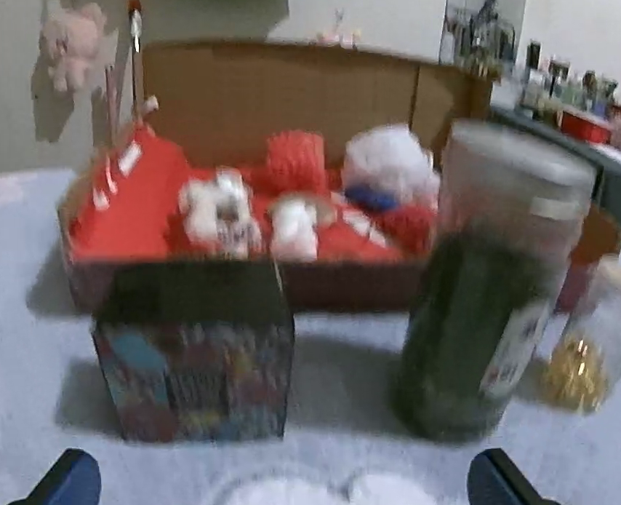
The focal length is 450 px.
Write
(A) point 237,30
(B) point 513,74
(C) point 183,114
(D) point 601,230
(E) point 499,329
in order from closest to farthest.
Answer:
(E) point 499,329 → (D) point 601,230 → (C) point 183,114 → (A) point 237,30 → (B) point 513,74

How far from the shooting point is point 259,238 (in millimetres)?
307

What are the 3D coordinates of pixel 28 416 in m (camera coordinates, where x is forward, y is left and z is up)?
(0.158, 0.124, -0.068)

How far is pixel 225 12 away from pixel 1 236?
41.85 inches

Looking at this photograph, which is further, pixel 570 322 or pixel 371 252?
pixel 371 252

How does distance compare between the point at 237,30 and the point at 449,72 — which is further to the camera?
the point at 237,30

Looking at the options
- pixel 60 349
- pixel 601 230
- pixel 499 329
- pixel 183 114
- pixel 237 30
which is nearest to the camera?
pixel 499 329

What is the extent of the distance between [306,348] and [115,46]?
1224 mm

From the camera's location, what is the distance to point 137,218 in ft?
0.962

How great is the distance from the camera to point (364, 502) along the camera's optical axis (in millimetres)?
147

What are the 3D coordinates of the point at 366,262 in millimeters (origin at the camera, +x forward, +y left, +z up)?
(225, -29, -5)

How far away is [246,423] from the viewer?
15.9 centimetres

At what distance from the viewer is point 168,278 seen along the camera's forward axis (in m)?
0.153

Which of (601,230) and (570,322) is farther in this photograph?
(601,230)

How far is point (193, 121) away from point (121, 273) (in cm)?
31.3

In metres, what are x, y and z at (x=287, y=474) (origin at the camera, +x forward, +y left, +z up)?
(0.156, 0.008, -0.084)

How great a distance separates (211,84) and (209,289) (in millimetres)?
326

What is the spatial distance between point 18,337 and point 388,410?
197mm

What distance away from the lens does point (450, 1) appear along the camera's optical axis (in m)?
1.200

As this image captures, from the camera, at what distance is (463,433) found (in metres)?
0.171

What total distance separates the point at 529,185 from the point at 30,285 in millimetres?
275

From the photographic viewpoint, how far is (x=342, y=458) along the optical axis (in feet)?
0.541

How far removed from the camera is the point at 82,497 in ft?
0.274
